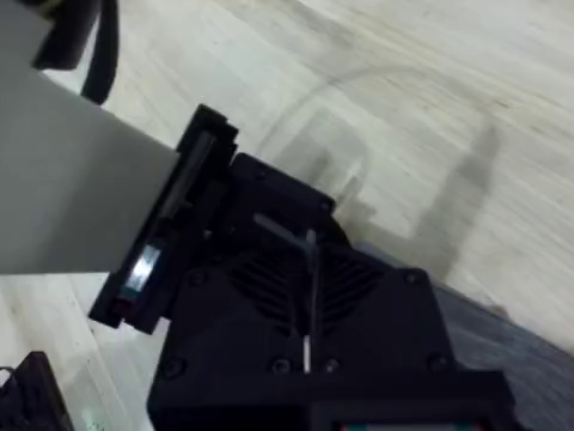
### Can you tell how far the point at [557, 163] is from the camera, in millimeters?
The distance between the lens and the point at [557, 163] is 265 millimeters.

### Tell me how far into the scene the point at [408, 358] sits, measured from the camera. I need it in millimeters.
The depth of the point at [408, 358] is 117 millimeters.

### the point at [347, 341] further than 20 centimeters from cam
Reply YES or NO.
NO

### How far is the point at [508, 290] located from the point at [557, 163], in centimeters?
Measured in 3D, the distance from the point at [508, 290] to the point at [557, 163] is 8.5 centimeters.

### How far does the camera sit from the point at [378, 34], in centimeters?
Looking through the camera, the point at [378, 34] is about 35.9 centimeters away.

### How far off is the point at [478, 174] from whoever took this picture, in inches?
The point at [478, 174] has a depth from the camera of 11.3 inches.

